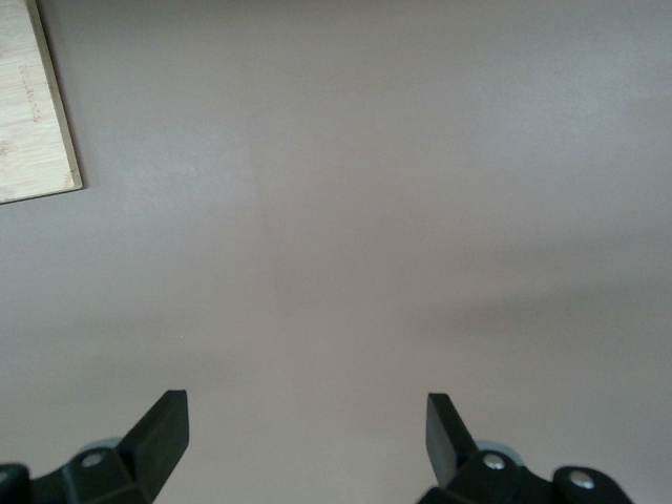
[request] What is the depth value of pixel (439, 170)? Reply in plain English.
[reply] About 20.0 in.
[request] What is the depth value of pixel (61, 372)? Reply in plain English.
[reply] About 22.6 in.
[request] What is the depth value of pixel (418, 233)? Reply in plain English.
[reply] About 20.5 in.
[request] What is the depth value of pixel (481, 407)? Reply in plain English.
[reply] About 21.8 in.
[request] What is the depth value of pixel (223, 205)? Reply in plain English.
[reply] About 20.8 in.
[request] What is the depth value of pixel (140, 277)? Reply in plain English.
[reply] About 21.6 in.
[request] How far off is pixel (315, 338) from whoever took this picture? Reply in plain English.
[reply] It's about 21.6 in away.
